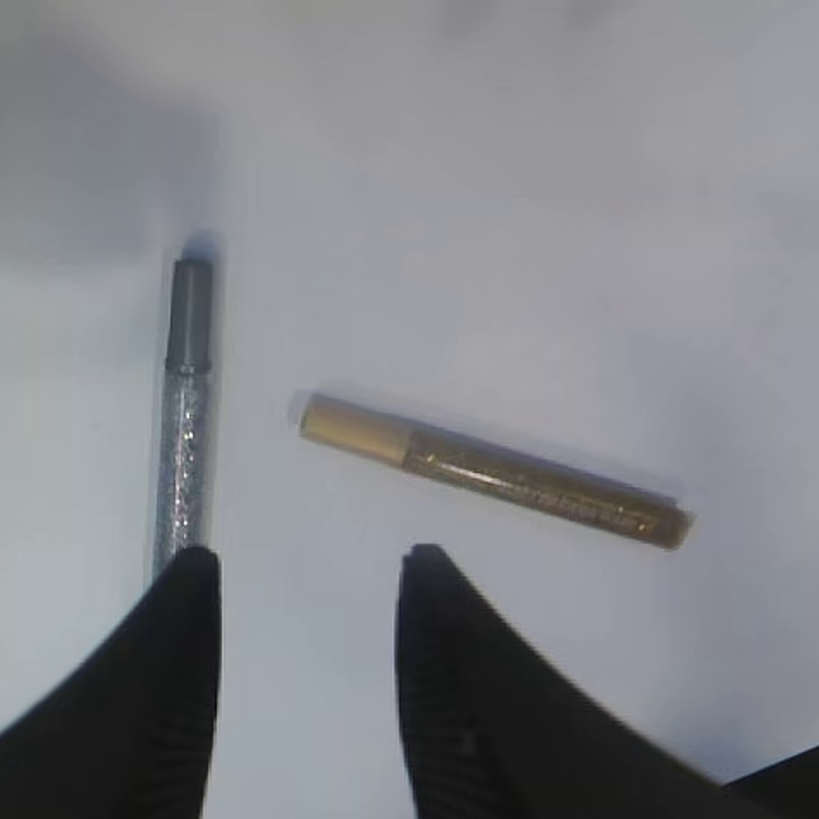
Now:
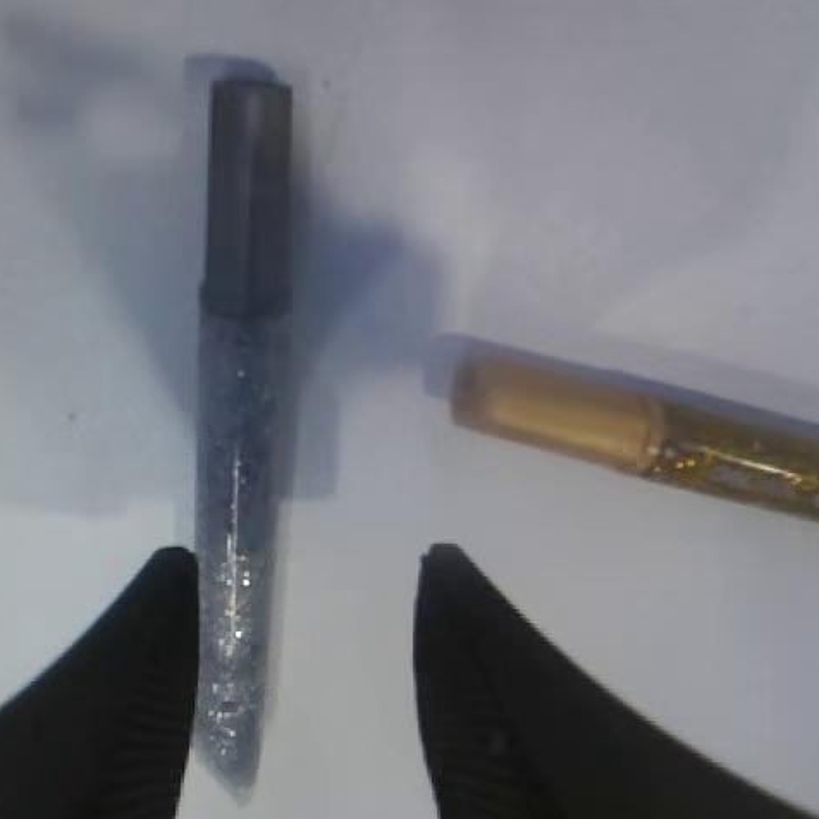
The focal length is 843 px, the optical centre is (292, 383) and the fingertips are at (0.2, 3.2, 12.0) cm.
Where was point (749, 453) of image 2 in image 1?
[458, 459]
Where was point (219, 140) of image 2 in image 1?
[176, 286]
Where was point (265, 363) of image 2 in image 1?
[198, 398]
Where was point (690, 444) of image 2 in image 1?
[425, 452]
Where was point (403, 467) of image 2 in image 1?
[274, 462]
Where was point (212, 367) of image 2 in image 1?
[170, 400]
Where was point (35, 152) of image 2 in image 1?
[86, 284]
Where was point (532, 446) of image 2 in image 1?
[342, 450]
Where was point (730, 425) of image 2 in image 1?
[448, 444]
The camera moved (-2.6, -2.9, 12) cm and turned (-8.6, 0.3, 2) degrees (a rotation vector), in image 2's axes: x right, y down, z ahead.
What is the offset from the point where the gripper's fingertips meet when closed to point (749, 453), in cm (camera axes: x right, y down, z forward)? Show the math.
In image 1: (458, 459)
Lens distortion: small
With the camera's turn undone = (458, 459) rotated by (8.6, -0.3, -2) degrees = (453, 326)
Parallax in x = 453 - 749 = -296 px
Pixels from centre = 453 - 292 = 161 px
Depth = (focal length * move right - pixels from centre * move ahead) / parallax = (843 * (-2.6) - 161 * 12) / (-296) = (-2191.8 - 1932) / (-296) = -4123.8 / (-296) = 13.9 cm
Right of the camera = (x - centre x) * depth / focal length = (749 - 292) * 13.9 / 843 = 7.5 cm
Down from the camera = (y - centre y) * depth / focal length = (453 - 383) * 13.9 / 843 = 1.2 cm
From the fingertips = (right, down, depth) - fingertips = (7.5, 1.2, 13.9) - (0.2, 3.2, 12.0) = (7.3, -2.0, 1.9) cm
Is that point where the fingertips would close? no
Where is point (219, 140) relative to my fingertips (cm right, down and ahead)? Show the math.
In image 1: (176, 286)
Lens distortion: small
With the camera's turn undone = (176, 286) rotated by (8.6, -0.3, -2) degrees = (162, 159)
Parallax in x = 162 - 219 = -57 px
Pixels from centre = 162 - 292 = -130 px
Depth = (focal length * move right - pixels from centre * move ahead) / parallax = (843 * (-2.6) - (-130) * 12) / (-57) = (-2191.8 - (-1560)) / (-57) = -631.8 / (-57) = 11.1 cm
Right of the camera = (x - centre x) * depth / focal length = (219 - 292) * 11.1 / 843 = -1.0 cm
Down from the camera = (y - centre y) * depth / focal length = (140 - 383) * 11.1 / 843 = -3.2 cm
From the fingertips = (right, down, depth) - fingertips = (-1.0, -3.2, 11.1) - (0.2, 3.2, 12.0) = (-1.2, -6.4, -0.9) cm
Is that point where the fingertips would close? no
